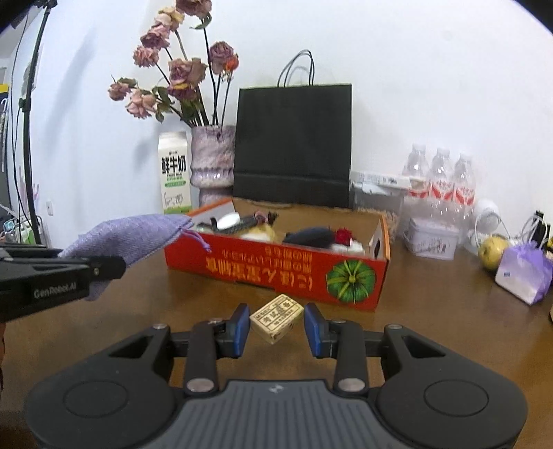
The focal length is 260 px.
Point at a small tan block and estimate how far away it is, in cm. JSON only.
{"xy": [276, 317], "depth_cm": 14.4}
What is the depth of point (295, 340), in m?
0.25
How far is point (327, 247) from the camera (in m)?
0.33
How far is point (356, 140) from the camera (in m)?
0.55
